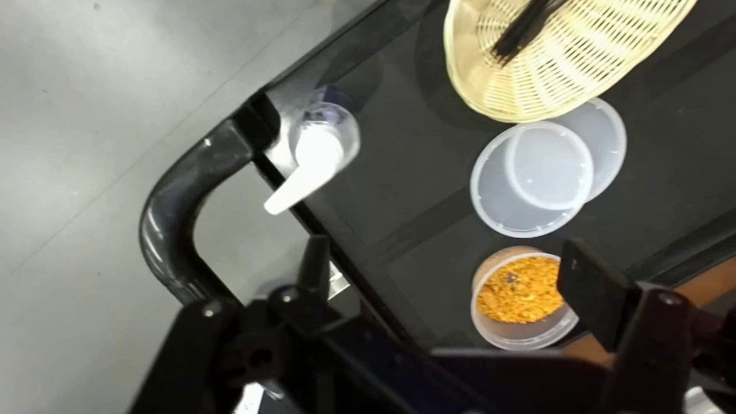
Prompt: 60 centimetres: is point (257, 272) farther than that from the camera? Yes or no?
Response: yes

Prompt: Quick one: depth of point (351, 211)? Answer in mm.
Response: approx. 437 millimetres

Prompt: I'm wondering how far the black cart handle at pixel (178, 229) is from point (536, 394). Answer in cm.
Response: approx. 31.1 centimetres

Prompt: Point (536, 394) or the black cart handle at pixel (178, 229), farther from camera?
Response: the black cart handle at pixel (178, 229)

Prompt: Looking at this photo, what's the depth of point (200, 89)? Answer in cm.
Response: approx. 114.6 centimetres

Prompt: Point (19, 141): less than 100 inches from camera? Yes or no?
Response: yes

